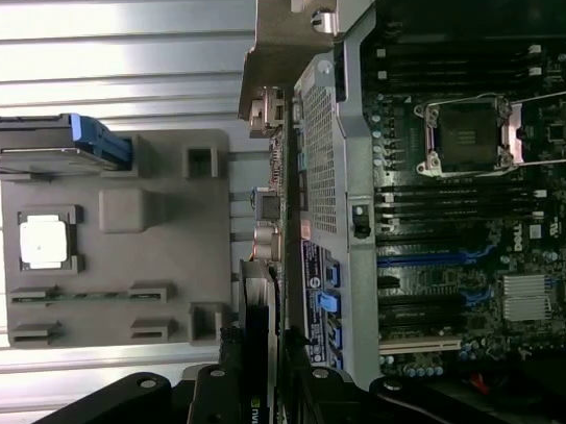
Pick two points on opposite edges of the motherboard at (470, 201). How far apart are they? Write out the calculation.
Real span ≈ 31.1 cm
Endpoints: (470, 44), (470, 366)
Apparent span = 366 − 44 = 322 px
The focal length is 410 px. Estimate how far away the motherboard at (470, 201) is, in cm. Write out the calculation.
Depth = focal length × real span / apparent span = 410 × 31.1 / 322 = 39.6 cm
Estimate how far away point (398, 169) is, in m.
0.392
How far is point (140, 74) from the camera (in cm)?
40.2
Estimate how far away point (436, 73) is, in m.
0.390
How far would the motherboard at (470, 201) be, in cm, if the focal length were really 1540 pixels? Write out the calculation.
Depth = focal length × real span / apparent span = 1540 × 31.1 / 322 = 148.7 cm
